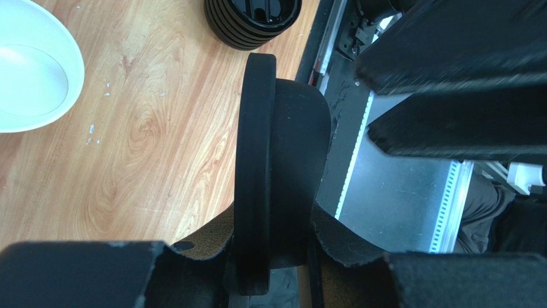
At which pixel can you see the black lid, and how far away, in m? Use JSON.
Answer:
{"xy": [256, 161], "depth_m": 0.069}

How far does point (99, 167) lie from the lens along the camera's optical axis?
290 mm

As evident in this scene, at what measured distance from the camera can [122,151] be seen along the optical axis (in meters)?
0.300

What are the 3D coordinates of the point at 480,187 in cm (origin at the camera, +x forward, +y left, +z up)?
(86.1, -64.3, -10.3)

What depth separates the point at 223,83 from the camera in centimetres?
35.6

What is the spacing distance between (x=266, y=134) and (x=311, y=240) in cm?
3.4

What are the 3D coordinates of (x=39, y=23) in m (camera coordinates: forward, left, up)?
(0.195, 0.160, 0.090)

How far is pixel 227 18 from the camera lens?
11.46 inches

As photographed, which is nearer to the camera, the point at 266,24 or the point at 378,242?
the point at 266,24

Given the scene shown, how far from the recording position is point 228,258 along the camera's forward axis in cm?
6.8

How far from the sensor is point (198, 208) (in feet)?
1.152

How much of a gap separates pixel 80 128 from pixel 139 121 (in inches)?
2.14

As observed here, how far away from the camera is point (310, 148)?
0.080 m

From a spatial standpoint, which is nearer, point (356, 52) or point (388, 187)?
point (356, 52)

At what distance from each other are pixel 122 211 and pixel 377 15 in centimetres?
45.8

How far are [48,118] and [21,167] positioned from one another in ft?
0.347

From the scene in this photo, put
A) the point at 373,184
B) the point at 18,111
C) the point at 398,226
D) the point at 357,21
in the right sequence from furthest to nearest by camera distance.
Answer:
the point at 398,226 > the point at 373,184 > the point at 357,21 > the point at 18,111

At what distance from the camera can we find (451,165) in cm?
68.1
